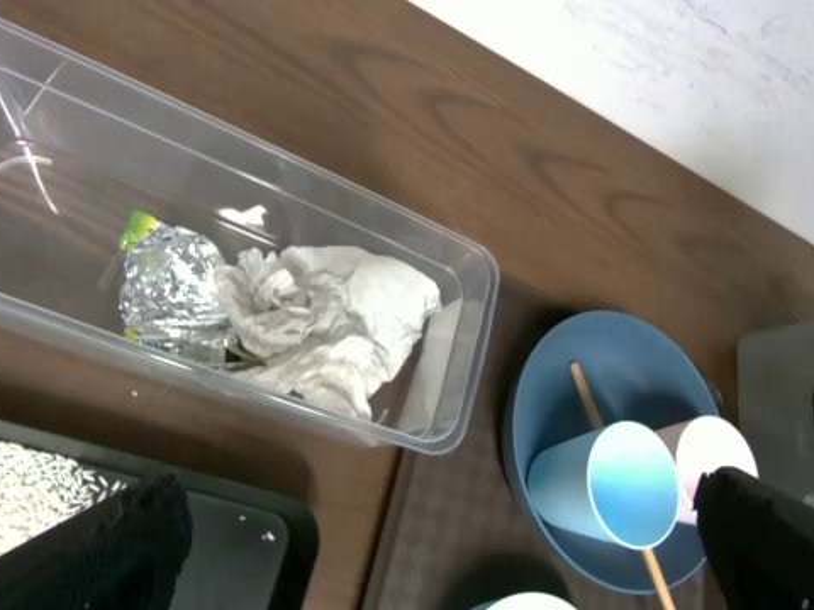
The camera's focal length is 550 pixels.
Input: Does the extended centerline of the gripper come within 5 cm of the white tissue?
Output: Nope
Input: how far in front of the tool tip is the pink cup, along the approach
Use a full sentence.
Output: The fingertips would come level with the pink cup after a forward move of 23.4 cm.
Input: how far is the foil wrapper off the gripper centerline, left or right? Use a full sentence.
Output: Laterally, the foil wrapper lies away from the gripper tips by 15.8 cm left.
Input: Left or right of the claw is the pink cup? Use a full sentence.
Output: With respect to the fingers, the pink cup is located on the right.
Input: How far must the end effector move forward until its tips are level with the foil wrapper? Use a full sentence.
Output: Along the gripper's pointing direction, the foil wrapper lies ahead of the fingertips by 21.8 cm.
